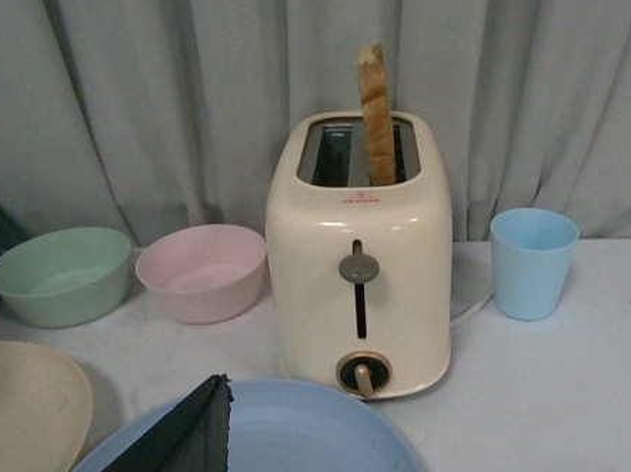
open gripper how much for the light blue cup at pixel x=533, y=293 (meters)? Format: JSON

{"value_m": 0.066}

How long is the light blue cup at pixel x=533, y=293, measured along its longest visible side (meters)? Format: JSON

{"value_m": 0.103}

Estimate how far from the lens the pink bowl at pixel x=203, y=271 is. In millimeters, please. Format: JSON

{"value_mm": 582}

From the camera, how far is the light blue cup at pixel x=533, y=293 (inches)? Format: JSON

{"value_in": 19.7}

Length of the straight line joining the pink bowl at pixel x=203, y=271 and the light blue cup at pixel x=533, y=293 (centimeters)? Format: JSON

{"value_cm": 32.8}

